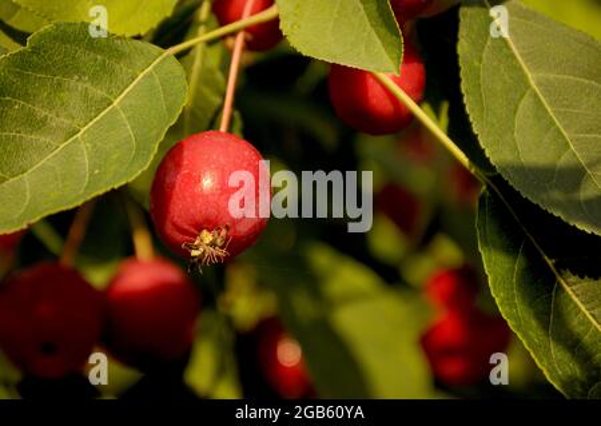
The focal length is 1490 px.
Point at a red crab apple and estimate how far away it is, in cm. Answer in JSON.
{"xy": [210, 196], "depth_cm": 28.1}
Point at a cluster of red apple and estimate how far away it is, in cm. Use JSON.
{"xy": [461, 330], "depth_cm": 45.5}
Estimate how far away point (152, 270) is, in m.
0.373
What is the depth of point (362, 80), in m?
0.308
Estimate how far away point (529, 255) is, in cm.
30.9
